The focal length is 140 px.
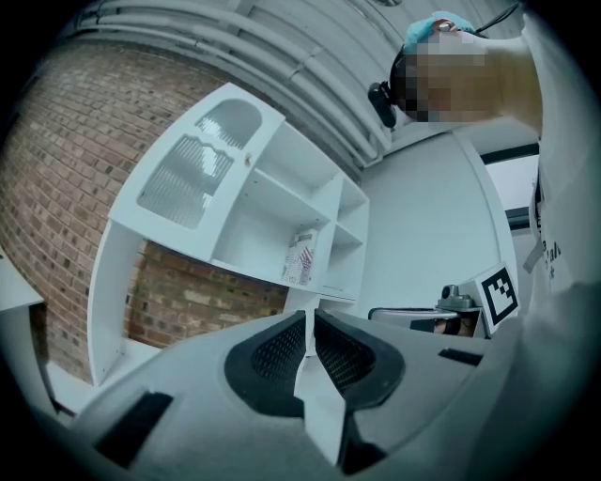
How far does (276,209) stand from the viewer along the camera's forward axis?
2.122ft

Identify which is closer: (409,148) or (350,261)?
(350,261)

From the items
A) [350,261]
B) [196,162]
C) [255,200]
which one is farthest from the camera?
[350,261]

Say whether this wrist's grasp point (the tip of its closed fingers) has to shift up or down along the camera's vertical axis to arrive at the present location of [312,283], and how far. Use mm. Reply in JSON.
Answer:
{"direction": "down", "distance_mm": 120}

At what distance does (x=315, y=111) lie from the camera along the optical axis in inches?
34.48

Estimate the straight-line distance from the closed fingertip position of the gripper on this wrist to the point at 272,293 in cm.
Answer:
67.5

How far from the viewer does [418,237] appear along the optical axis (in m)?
0.79

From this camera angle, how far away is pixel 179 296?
0.47 metres

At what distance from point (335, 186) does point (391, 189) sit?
2.377 feet

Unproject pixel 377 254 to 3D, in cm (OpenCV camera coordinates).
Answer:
(56.1, 10.2, 98.2)

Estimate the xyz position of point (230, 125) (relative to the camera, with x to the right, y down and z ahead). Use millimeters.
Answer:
(-235, -377, 360)

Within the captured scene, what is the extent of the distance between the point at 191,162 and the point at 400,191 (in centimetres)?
132.8

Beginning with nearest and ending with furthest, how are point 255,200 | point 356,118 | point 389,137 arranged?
point 255,200, point 356,118, point 389,137

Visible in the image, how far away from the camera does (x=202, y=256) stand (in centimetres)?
29.7

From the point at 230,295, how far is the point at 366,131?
1701 millimetres

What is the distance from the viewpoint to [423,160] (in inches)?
35.25

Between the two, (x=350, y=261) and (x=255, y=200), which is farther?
(x=350, y=261)

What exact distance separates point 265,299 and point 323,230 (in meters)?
0.46

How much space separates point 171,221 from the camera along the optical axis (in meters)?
0.26

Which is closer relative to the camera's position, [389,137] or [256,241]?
[256,241]

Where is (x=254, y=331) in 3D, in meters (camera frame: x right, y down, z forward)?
(-0.028, 0.053, 0.073)

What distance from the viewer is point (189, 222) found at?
0.950ft

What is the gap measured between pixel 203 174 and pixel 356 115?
3.704 feet

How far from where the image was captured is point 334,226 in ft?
2.04

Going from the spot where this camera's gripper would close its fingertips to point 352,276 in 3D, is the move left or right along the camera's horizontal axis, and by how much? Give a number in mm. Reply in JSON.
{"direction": "right", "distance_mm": 265}

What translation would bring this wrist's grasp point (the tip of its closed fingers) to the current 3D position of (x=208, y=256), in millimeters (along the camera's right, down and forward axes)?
(-234, -16, 196)

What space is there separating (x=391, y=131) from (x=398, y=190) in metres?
0.70
